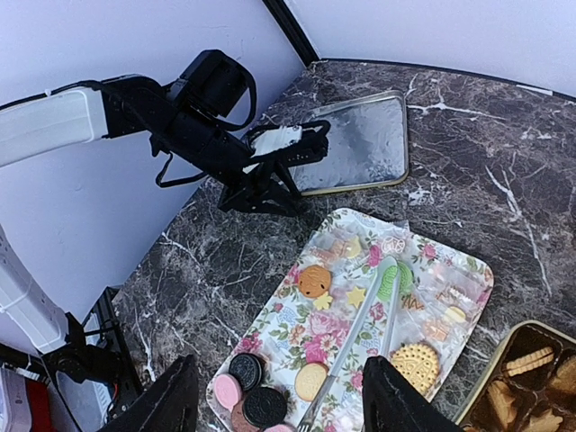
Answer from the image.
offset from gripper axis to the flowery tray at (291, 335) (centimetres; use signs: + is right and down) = (1.2, 17.7)
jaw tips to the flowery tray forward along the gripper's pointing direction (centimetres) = 18.0
